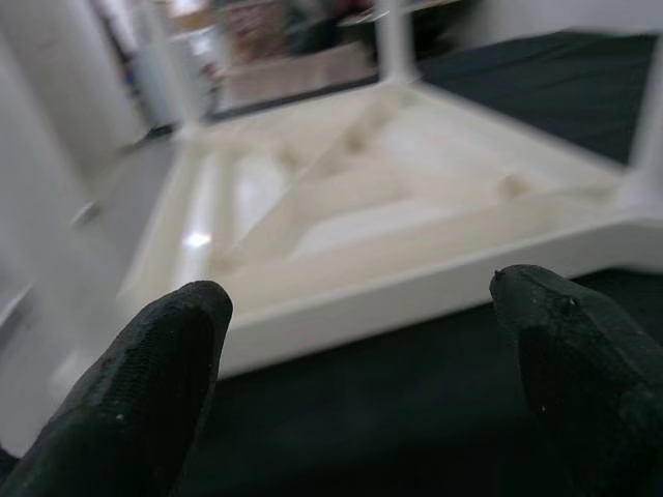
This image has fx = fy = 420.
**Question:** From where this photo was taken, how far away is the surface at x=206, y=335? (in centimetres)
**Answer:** around 8.1 cm

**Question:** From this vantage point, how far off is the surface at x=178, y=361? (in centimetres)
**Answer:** around 7.1 cm

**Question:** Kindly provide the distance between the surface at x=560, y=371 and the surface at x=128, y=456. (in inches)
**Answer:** around 2.7 in

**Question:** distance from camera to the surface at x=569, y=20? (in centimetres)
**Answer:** around 83.2 cm

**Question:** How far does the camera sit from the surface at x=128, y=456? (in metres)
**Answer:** around 0.059 m

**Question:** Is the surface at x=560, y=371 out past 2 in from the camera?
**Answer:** yep

